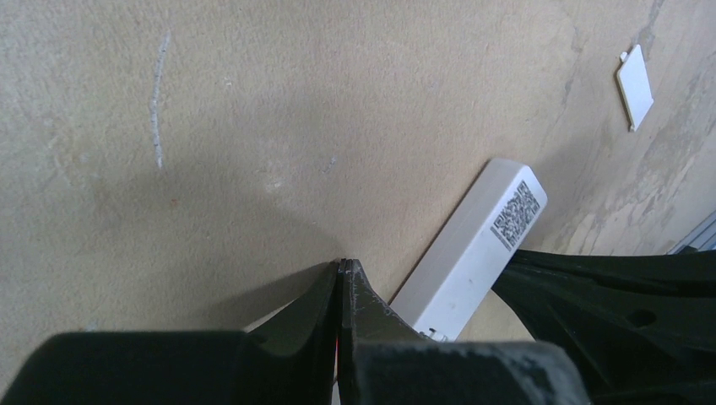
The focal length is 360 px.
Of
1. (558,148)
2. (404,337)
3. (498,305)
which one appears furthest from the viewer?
(498,305)

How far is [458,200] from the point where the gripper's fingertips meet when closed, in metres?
0.069

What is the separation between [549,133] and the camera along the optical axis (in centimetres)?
20.5

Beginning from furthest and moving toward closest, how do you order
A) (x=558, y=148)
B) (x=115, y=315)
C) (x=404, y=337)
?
1. (x=558, y=148)
2. (x=115, y=315)
3. (x=404, y=337)

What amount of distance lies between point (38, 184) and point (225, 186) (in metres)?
0.046

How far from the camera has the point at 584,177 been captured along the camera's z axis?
0.245m

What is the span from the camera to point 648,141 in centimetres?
28.3

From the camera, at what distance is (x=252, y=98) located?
112 millimetres

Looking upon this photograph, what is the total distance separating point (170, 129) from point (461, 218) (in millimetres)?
130

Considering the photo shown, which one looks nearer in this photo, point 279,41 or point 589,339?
point 279,41

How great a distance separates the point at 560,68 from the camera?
0.628ft

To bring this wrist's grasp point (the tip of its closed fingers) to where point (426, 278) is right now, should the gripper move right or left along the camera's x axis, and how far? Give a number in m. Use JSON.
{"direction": "right", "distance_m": 0.038}

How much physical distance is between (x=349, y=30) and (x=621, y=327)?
158 mm

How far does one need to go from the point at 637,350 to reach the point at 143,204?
0.192 meters

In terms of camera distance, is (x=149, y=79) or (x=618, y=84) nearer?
(x=149, y=79)

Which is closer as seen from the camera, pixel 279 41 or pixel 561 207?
pixel 279 41

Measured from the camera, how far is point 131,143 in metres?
0.098

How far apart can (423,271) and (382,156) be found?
0.207ft

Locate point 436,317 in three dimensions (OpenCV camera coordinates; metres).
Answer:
(0.033, 0.052, 0.167)

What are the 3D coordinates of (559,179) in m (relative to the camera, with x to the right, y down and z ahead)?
(0.123, -0.017, 0.227)

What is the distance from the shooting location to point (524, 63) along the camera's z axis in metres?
0.174

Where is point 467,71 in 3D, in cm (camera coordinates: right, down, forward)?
(4.5, -5.8, 15.6)

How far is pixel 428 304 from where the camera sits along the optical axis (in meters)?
0.163

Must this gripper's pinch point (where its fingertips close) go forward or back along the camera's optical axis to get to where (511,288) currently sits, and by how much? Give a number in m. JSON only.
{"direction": "forward", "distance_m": 0.040}

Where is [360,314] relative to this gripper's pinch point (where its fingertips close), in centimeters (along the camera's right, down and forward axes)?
(0.7, 0.2, -5.9)

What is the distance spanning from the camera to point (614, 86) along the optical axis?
228mm
